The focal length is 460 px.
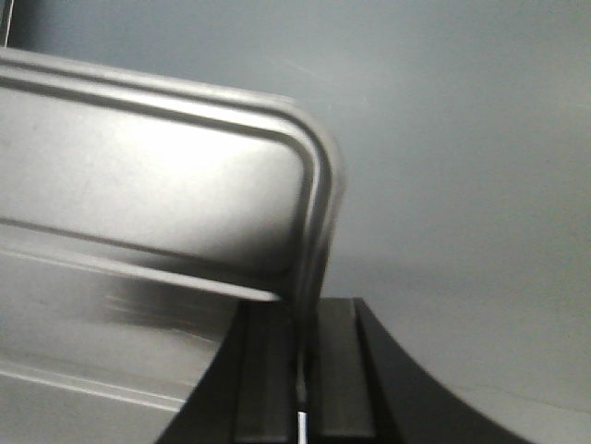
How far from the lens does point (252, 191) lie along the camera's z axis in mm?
122

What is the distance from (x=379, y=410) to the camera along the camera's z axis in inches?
3.04

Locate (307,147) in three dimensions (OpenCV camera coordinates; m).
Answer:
(0.003, -0.015, 0.117)

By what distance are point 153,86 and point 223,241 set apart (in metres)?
0.044

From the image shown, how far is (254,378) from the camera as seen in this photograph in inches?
3.34

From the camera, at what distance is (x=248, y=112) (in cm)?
11.6

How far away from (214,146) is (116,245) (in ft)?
0.130

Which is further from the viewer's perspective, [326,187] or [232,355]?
[326,187]

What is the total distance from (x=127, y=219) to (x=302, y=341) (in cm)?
5.9

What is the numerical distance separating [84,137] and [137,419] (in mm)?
93

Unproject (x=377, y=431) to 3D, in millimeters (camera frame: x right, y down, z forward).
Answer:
(14, 38, 78)

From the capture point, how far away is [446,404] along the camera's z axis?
7.1cm

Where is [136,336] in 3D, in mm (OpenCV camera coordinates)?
(-46, 38, 135)

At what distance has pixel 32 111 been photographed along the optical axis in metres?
0.123

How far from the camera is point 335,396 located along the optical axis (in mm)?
84

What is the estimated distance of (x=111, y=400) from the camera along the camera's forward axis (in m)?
0.148

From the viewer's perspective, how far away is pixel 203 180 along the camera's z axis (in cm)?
12.4

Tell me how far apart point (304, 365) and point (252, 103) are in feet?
0.211

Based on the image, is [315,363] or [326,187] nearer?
[315,363]

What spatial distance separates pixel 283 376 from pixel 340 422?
0.52 inches

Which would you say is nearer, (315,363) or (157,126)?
(315,363)
